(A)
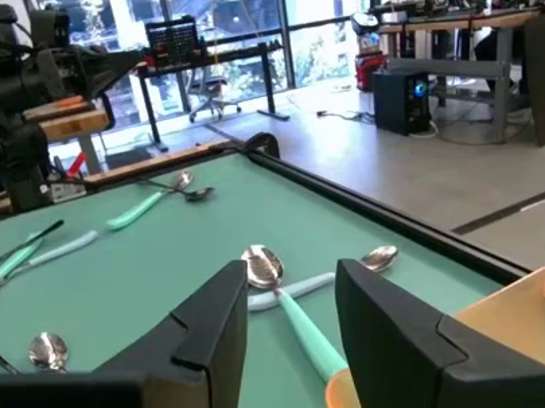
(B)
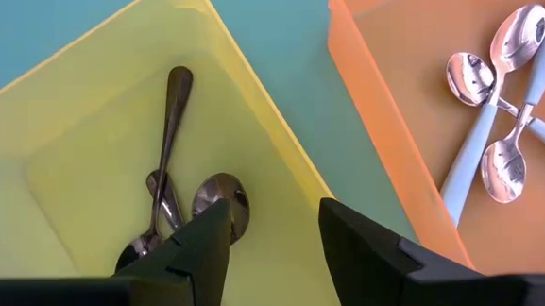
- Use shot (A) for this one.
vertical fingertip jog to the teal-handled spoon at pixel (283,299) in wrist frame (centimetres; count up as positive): -13
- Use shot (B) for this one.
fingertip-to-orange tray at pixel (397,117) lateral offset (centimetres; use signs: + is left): -6
